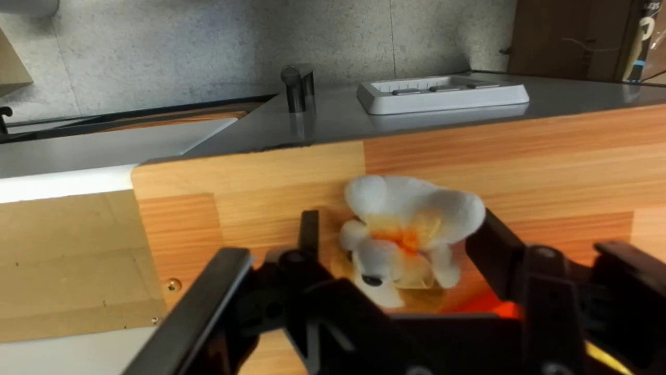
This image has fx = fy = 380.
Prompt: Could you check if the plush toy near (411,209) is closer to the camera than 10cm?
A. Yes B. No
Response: B

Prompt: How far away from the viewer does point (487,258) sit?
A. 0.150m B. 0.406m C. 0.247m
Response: A

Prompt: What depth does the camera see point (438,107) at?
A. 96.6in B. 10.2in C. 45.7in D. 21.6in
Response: B

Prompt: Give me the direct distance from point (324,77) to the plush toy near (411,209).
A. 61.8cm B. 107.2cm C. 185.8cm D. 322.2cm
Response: A

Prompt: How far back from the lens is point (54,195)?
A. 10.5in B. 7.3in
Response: B

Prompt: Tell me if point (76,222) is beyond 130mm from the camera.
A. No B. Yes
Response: B

